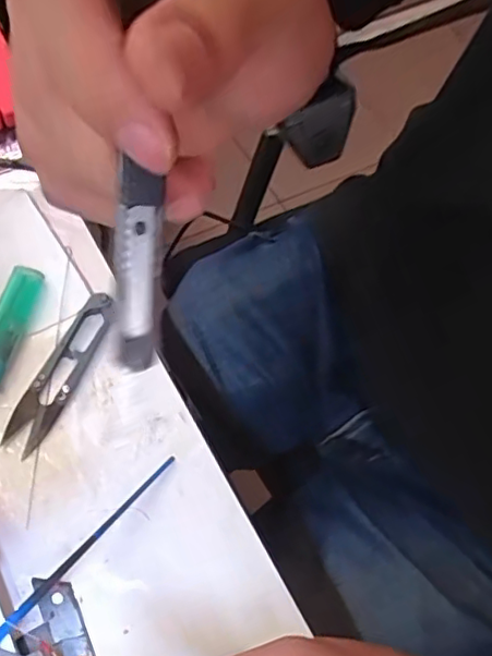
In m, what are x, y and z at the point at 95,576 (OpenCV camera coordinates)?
(-0.073, 0.122, 0.284)

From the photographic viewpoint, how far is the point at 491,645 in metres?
0.412

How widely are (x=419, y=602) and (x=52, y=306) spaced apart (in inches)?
11.60

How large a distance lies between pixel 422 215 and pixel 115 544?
263 millimetres

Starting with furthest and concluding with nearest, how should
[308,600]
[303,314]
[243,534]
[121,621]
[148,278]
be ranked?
[303,314]
[308,600]
[243,534]
[121,621]
[148,278]

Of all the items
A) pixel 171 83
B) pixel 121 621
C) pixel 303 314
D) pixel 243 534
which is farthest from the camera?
pixel 303 314

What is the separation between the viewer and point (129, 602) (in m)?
0.281

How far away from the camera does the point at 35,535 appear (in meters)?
0.291

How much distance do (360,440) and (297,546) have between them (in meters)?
0.088

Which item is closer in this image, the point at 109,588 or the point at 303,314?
the point at 109,588

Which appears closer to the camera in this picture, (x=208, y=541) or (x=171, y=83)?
(x=171, y=83)

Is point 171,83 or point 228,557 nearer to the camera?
point 171,83

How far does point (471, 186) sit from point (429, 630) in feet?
0.866

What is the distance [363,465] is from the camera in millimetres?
458

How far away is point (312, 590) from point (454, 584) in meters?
0.094

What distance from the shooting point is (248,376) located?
0.474 meters

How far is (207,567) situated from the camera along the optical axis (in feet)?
0.968

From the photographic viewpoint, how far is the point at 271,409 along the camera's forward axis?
0.499 meters

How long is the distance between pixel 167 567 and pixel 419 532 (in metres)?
0.218

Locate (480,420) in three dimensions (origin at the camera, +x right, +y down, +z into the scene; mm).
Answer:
(155, 67, 452)

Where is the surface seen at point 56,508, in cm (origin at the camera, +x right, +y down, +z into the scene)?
(-9.6, 9.2, 30.0)

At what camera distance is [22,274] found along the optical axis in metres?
0.365

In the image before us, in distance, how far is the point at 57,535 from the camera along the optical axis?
0.292 meters
